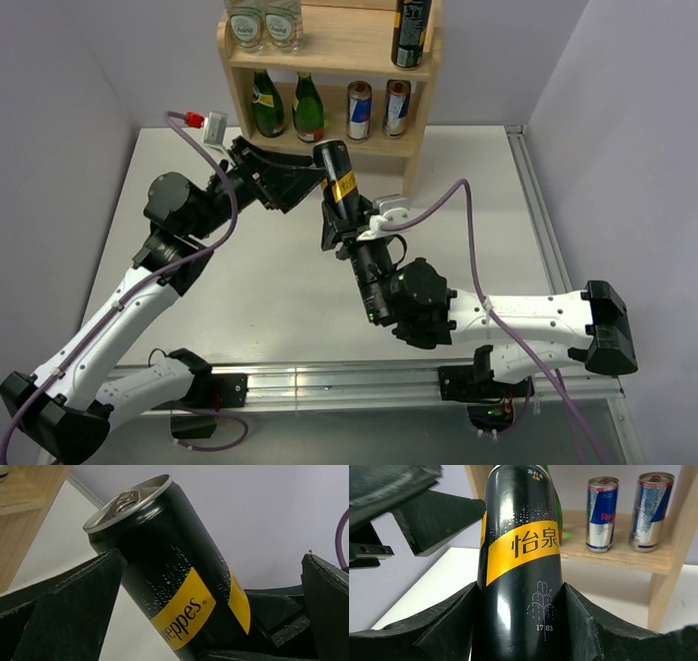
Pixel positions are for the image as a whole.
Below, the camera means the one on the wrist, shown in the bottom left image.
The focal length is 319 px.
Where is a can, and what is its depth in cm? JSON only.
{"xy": [170, 568], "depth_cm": 15.8}
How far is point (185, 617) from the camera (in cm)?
16.7
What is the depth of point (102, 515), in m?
0.167
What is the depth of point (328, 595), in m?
0.110
